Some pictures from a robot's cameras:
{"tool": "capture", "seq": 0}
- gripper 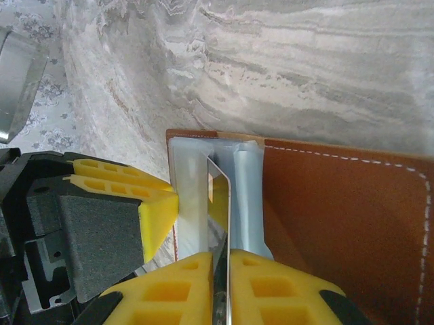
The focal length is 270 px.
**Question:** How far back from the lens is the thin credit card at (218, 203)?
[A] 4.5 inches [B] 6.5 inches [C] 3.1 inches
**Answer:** A

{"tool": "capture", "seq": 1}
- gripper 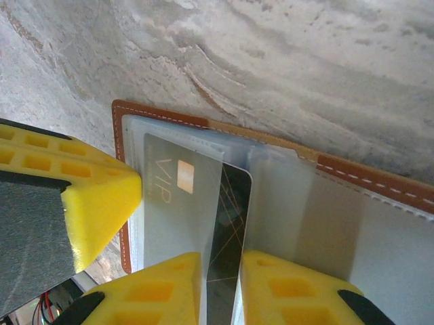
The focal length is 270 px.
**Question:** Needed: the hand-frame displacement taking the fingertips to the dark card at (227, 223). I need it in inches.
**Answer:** 0.1 inches to the right, 0.5 inches up, 0.2 inches forward.

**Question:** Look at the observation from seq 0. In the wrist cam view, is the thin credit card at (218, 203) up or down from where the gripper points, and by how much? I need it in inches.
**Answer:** 0.3 inches up.

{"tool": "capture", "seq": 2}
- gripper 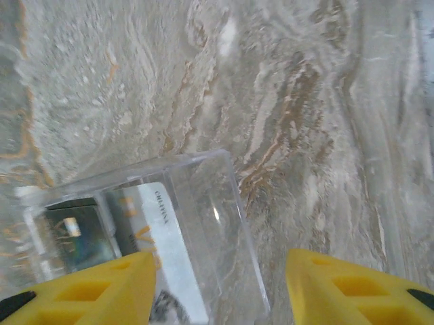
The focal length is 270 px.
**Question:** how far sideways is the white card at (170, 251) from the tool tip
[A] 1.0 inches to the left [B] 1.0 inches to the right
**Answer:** A

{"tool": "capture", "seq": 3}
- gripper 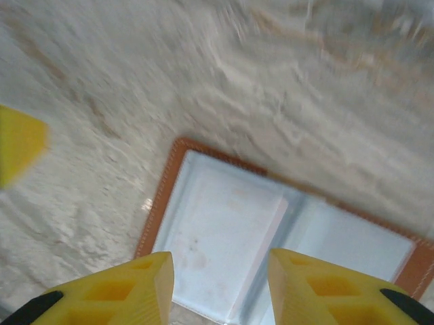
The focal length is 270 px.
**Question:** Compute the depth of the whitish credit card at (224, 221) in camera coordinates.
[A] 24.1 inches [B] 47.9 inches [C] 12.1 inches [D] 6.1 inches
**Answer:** D

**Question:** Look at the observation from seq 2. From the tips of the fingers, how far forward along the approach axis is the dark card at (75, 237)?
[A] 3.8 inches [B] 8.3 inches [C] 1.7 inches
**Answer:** C

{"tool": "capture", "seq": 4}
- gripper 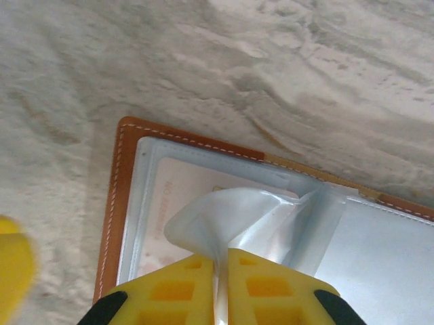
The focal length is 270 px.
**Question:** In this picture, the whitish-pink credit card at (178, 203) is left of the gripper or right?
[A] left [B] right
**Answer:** A

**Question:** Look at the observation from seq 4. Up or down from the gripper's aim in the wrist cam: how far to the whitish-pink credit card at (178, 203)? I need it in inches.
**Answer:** 0.3 inches up.

